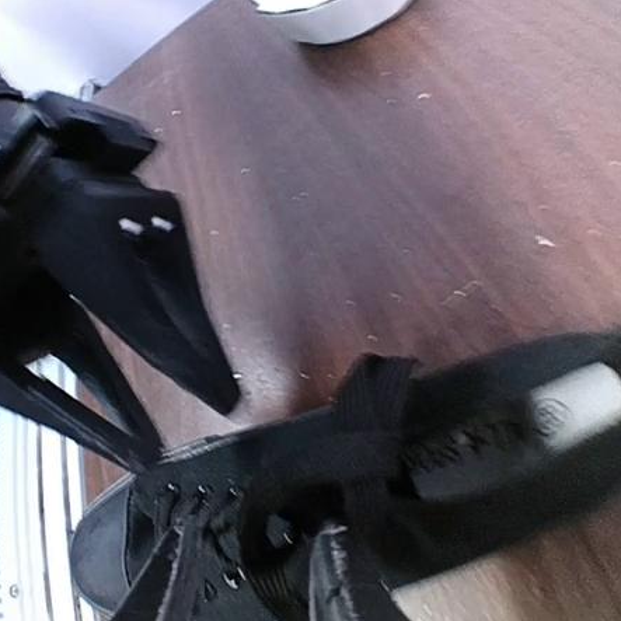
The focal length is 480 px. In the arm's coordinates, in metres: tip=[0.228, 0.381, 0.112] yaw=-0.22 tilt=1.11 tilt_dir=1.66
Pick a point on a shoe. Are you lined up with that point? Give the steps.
Shoe: pixel (295, 520)
Spot straight below the gripper: (300, 544)
Error right in the image ~ 0.001 m
Error up in the image ~ 0.006 m
Image right, in the arm's axes = (cos(yaw), sin(yaw)) = (cos(-0.22), sin(-0.22)) = (0.976, -0.218)
Image up, in the arm's axes = (-sin(yaw), cos(yaw)) = (0.218, 0.976)
Move = error right * image right + error up * image up = 0.001 * (0.976, -0.218) + 0.006 * (0.218, 0.976) = (0.002, 0.006) m
Goal = tip + move = (0.228, 0.381) + (0.002, 0.006) = (0.230, 0.387) m
Distance to move = sqrt(0.002**2 + 0.006**2) = 0.006 m
Lined up (within 0.02 m)? 0.006 < 0.02, so yes
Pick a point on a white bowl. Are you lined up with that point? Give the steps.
White bowl: pixel (345, 16)
Spot straight below the gripper: (300, 544)
Error right in the image ~ 0.045 m
Error up in the image ~ 0.311 m
Image right, in the arm's axes = (cos(yaw), sin(yaw)) = (cos(-0.22), sin(-0.22)) = (0.976, -0.218)
Image up, in the arm's axes = (-sin(yaw), cos(yaw)) = (0.218, 0.976)
Move = error right * image right + error up * image up = 0.045 * (0.976, -0.218) + 0.311 * (0.218, 0.976) = (0.112, 0.294) m
Goal = tip + move = (0.228, 0.381) + (0.112, 0.294) = (0.340, 0.675) m
Distance to move = sqrt(0.112**2 + 0.294**2) = 0.315 m
Lined up (within 0.02 m)? 0.315 >= 0.02, so no
